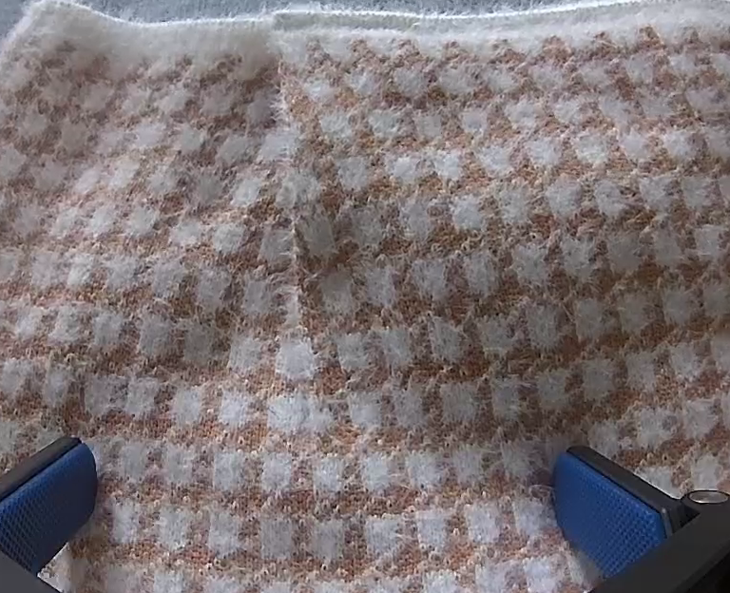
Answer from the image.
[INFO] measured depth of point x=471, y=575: 13.0 cm
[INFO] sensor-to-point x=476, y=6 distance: 26.3 cm
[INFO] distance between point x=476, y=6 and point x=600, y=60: 10.9 cm
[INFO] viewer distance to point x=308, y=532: 13.5 cm
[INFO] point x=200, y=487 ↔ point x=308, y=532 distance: 2.4 cm
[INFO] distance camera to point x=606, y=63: 16.9 cm
